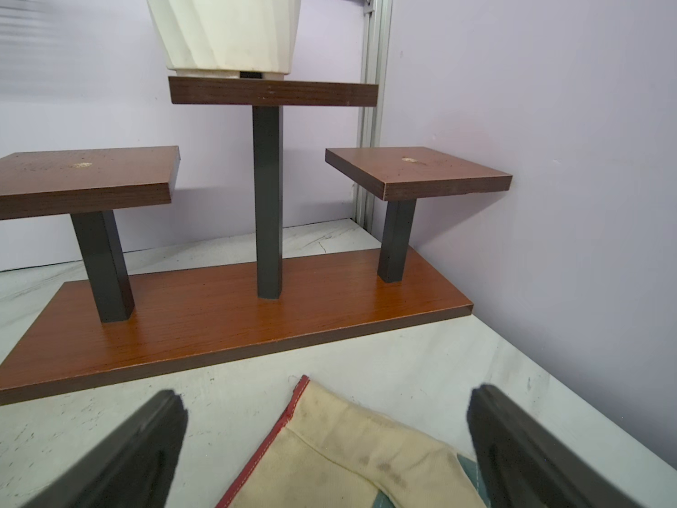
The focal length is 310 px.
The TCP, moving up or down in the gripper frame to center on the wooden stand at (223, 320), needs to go 137 mm down.
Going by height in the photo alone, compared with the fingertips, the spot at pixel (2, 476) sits lower.
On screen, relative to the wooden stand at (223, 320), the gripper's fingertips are lower.
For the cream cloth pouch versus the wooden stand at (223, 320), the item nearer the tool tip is the cream cloth pouch.
